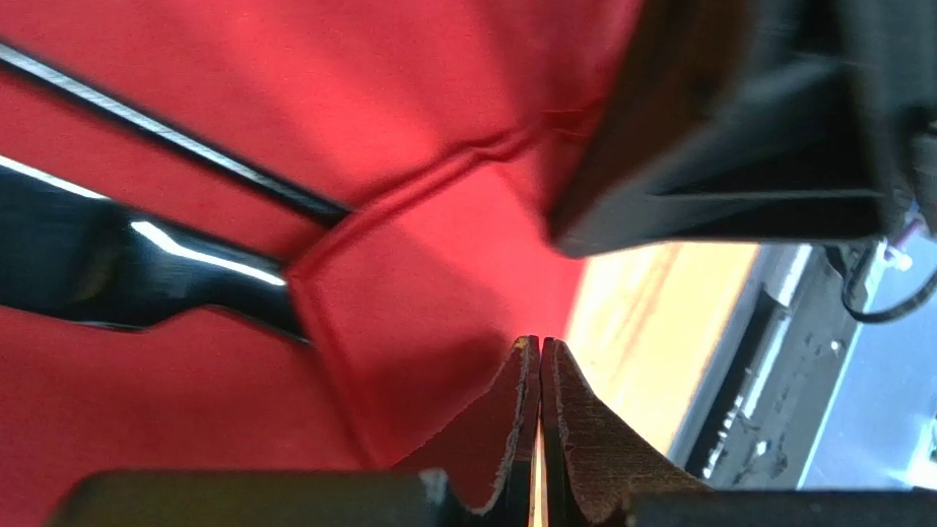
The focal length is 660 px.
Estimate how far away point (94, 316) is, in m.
0.10
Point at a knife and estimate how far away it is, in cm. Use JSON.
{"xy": [3, 237], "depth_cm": 9.0}
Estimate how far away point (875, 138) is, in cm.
10.2
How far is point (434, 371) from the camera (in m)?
0.15
